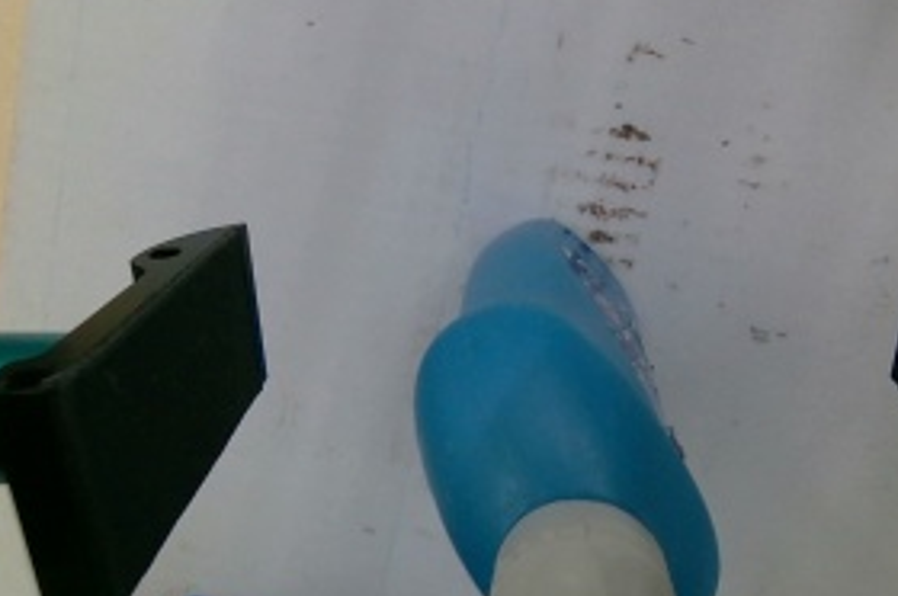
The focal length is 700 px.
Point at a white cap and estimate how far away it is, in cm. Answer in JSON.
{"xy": [578, 571], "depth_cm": 11.3}
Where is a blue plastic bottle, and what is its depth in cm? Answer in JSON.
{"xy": [543, 434], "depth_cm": 13.8}
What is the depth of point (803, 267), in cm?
29.3
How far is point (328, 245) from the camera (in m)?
0.304
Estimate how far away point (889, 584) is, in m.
0.313
